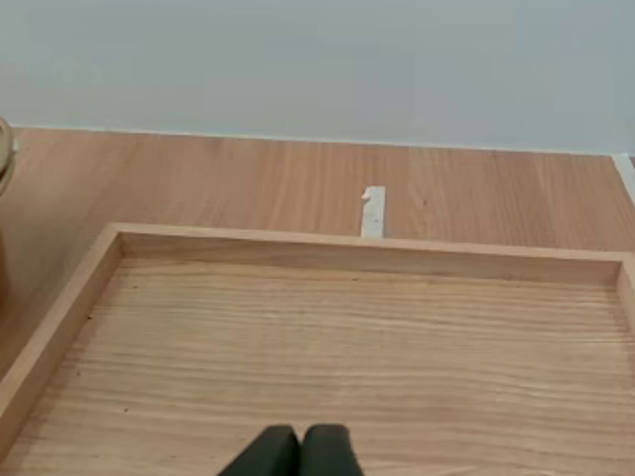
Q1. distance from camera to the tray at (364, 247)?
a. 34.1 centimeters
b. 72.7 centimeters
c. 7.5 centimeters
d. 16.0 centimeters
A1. a.

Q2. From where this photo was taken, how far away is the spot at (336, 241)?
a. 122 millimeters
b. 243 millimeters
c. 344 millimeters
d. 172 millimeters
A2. c.

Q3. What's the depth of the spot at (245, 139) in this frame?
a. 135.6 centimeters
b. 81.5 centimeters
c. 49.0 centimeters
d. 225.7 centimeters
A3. c.

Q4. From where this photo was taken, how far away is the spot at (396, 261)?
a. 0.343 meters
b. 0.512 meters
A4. a.

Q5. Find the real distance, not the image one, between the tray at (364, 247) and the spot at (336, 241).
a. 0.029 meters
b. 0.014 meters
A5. b.

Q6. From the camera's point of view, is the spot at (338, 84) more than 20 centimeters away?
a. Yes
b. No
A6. a.

